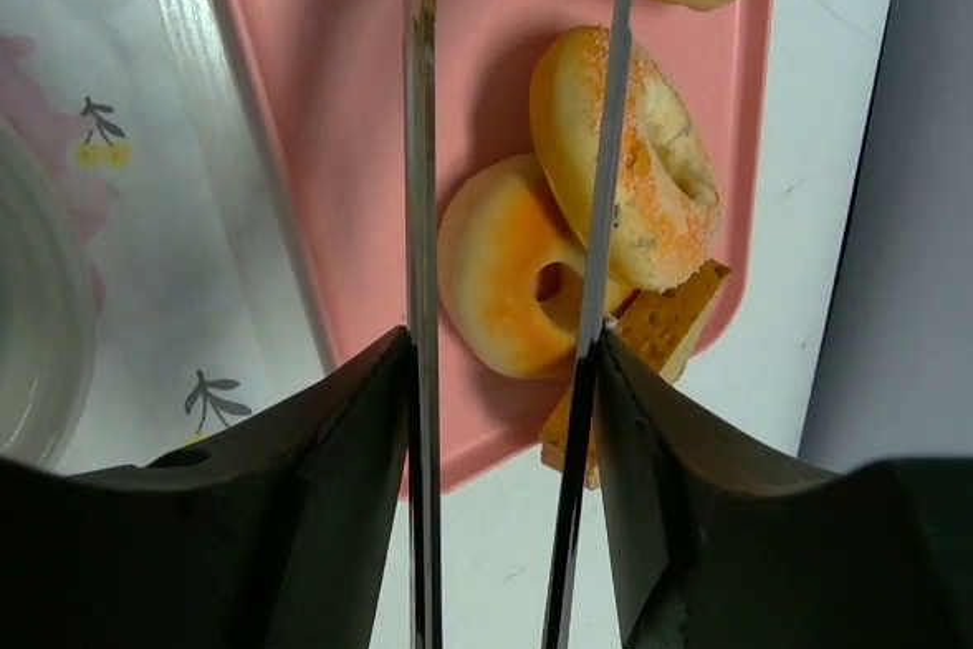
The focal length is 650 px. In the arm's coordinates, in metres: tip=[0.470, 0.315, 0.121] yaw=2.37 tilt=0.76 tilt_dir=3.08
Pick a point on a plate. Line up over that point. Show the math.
Plate: at (45, 282)
Spot straight below the gripper: (344, 219)
Error right in the picture ≈ -0.084 m
Error up in the picture ≈ 0.003 m
Picture right, in the arm's axes = (cos(yaw), sin(yaw)) = (cos(2.37), sin(2.37)) = (-0.717, 0.697)
Picture up, in the arm's axes = (-sin(yaw), cos(yaw)) = (-0.697, -0.717)
Move = error right × picture right + error up × picture up = -0.084 × (-0.717, 0.697) + 0.003 × (-0.697, -0.717) = (0.058, -0.061) m
Goal = tip + move = (0.470, 0.315) + (0.058, -0.061) = (0.528, 0.254) m
Length of the move = √(0.058² + (-0.061)²) = 0.084 m
Already lined up (within 0.02 m)? 0.084 ≥ 0.02, so no
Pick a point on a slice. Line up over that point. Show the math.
Slice: at (664, 323)
Spot straight below the gripper: (344, 219)
Error right in the picture ≈ 0.103 m
Error up in the picture ≈ -0.047 m
Picture right, in the arm's axes = (cos(yaw), sin(yaw)) = (cos(2.37), sin(2.37)) = (-0.717, 0.697)
Picture up, in the arm's axes = (-sin(yaw), cos(yaw)) = (-0.697, -0.717)
Move = error right × picture right + error up × picture up = 0.103 × (-0.717, 0.697) + (-0.047) × (-0.697, -0.717) = (-0.041, 0.105) m
Goal = tip + move = (0.470, 0.315) + (-0.041, 0.105) = (0.429, 0.420) m
Length of the move = √((-0.041)² + 0.105²) = 0.113 m
Already lined up (within 0.02 m)? 0.113 ≥ 0.02, so no
